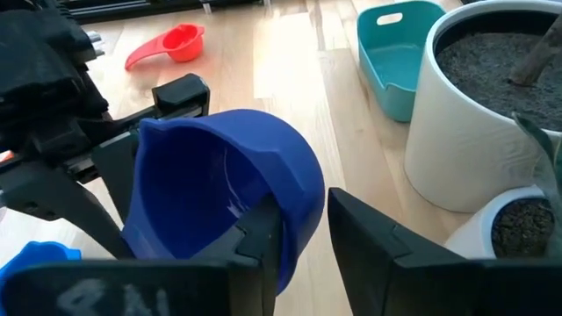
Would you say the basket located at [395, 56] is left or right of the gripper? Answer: My answer: right.
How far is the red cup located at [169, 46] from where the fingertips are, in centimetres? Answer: The gap is 41.8 cm.
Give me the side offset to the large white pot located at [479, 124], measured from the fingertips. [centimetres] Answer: From here, 11.0 cm right.
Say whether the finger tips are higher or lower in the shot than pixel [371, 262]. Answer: In the shot, the finger tips appear higher than pixel [371, 262].
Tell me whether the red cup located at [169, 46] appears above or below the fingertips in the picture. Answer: In the picture, the red cup located at [169, 46] is above the fingertips.
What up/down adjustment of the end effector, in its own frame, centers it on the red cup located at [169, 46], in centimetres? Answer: Shift 6.3 cm up.
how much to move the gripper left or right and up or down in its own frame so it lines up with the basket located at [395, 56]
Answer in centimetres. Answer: Shift 15.2 cm right and 4.8 cm up.
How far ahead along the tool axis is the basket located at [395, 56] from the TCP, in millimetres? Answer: 329 mm from the fingertips.
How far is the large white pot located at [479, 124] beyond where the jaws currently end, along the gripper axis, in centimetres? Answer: 7.1 cm or so.
